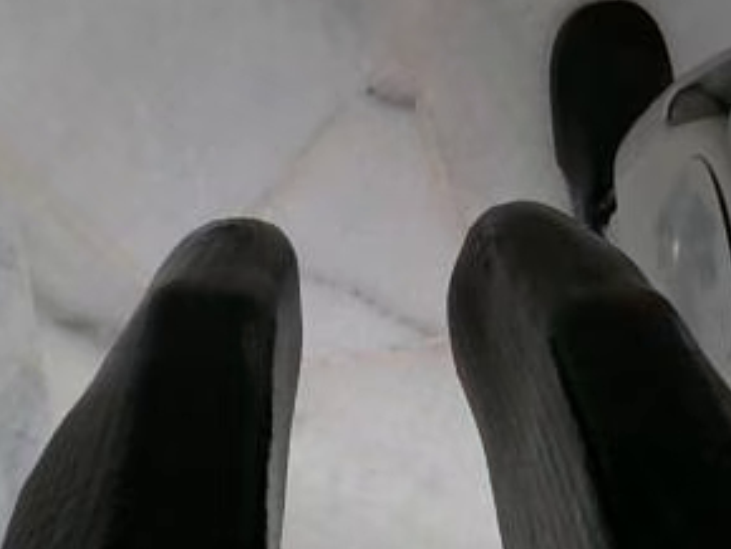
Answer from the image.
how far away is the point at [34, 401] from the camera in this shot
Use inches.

28.5

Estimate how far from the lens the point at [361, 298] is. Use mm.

684

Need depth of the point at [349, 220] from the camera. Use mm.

673

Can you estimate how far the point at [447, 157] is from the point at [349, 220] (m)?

0.076

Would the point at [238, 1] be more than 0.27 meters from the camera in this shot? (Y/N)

Y.

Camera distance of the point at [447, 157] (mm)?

658

